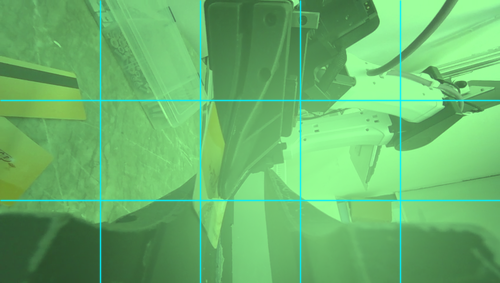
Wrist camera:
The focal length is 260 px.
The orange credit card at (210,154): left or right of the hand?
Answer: The orange credit card at (210,154)? left.
